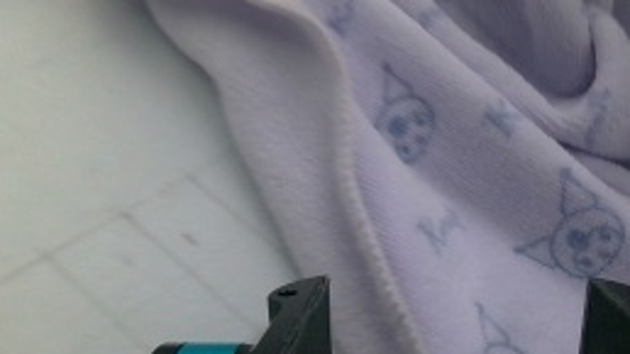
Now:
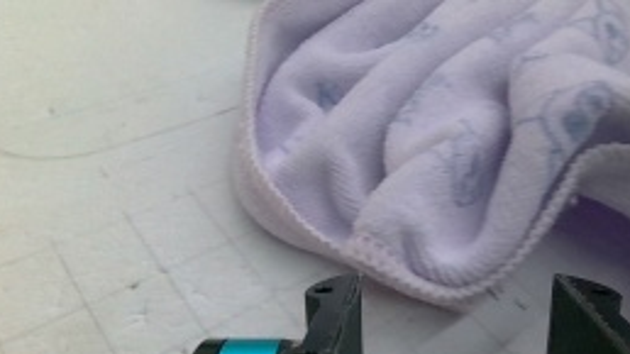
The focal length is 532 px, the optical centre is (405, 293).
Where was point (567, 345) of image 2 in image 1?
on the gripper
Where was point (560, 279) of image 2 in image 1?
on the gripper
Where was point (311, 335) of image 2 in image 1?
on the gripper
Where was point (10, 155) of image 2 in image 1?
out of view
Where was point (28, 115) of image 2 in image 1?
out of view
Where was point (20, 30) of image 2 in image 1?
out of view
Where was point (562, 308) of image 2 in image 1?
on the gripper
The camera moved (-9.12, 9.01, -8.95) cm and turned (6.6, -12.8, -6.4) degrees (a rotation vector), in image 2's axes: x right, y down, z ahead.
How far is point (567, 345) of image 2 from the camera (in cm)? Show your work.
In image 1: it moves with the camera, so can't triangulate
Depth by eye ≈ 9.4 cm
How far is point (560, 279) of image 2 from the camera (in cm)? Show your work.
In image 1: it moves with the camera, so can't triangulate
Depth by eye ≈ 9.9 cm
